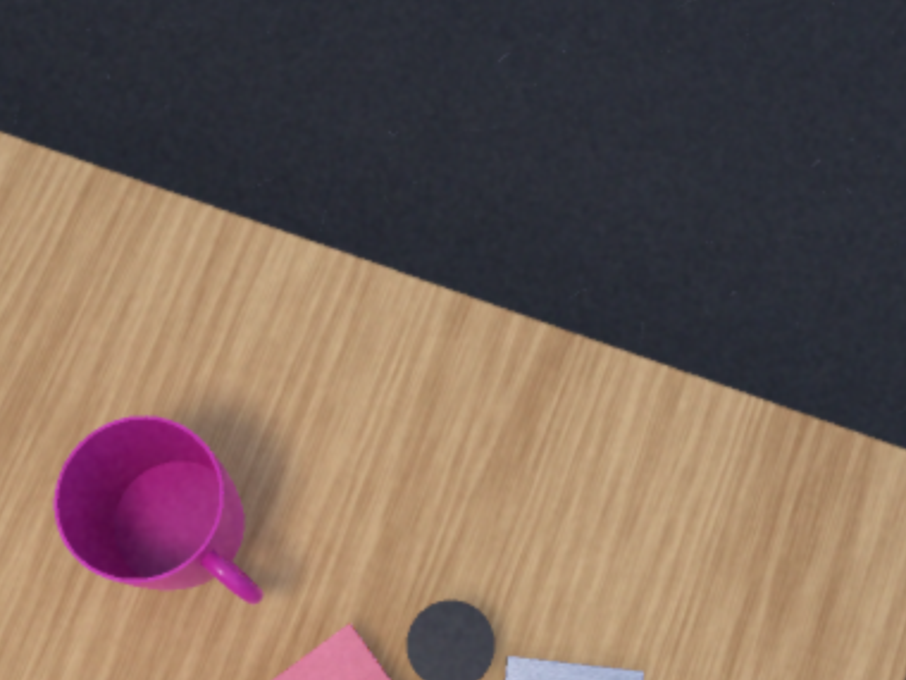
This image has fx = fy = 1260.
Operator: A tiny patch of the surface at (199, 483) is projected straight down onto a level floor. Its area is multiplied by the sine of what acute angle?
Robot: 89 degrees
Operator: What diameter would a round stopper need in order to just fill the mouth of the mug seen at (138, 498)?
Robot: 82 millimetres
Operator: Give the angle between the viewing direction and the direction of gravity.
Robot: 17 degrees
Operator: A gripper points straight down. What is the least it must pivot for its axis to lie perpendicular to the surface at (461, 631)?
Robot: 0 degrees
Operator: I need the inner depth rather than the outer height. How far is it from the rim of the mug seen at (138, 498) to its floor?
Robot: 82 millimetres
